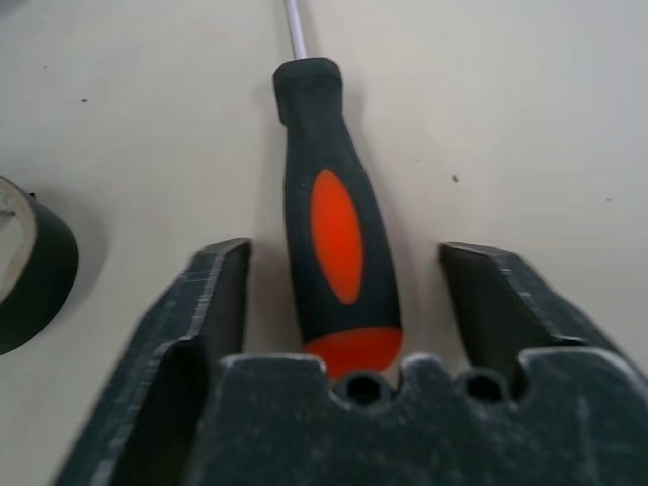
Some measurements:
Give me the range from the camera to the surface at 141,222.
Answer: 11.8 cm
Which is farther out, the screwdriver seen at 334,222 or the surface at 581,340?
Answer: the screwdriver seen at 334,222
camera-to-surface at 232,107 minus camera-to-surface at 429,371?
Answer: 7.5 cm
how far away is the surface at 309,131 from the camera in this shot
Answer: 10.9 cm
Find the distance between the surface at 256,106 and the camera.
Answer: 13.4 cm
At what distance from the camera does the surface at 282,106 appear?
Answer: 11.7 cm
